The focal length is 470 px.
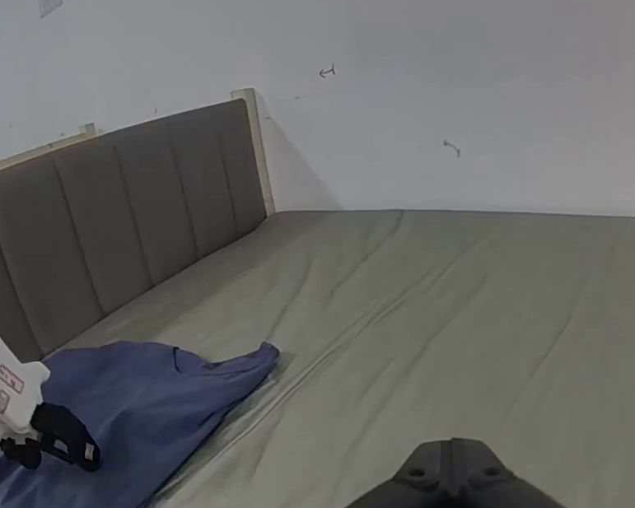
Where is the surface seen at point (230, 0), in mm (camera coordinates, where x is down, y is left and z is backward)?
(-745, 299, -1280)

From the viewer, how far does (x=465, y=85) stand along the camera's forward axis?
1.036 meters

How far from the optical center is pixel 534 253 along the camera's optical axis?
0.842m

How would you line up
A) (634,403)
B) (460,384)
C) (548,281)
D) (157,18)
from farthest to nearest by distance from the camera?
(157,18), (548,281), (460,384), (634,403)

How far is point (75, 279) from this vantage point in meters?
0.897

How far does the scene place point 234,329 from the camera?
79.4 cm

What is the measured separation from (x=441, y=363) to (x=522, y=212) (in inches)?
24.85

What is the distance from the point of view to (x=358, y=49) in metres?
1.141

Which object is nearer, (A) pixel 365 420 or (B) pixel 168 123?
(A) pixel 365 420

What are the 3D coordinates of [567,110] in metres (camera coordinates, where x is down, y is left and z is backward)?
(-0.338, -0.560, -0.931)

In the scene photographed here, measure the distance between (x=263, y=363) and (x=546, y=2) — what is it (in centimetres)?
94.2

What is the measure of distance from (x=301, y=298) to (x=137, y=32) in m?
1.263

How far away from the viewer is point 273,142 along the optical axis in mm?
1389

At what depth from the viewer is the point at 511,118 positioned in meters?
1.009

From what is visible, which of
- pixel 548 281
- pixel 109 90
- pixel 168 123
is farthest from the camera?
pixel 109 90

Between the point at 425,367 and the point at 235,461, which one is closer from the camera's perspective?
the point at 235,461

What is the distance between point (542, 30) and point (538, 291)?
61.9cm

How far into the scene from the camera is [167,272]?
1.103 metres

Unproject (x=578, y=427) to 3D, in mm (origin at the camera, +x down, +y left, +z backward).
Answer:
(191, -270, -422)

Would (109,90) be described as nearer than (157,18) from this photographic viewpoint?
No

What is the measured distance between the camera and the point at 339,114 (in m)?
1.244

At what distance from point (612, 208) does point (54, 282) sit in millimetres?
1238

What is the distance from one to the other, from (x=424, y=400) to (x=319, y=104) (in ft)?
3.104
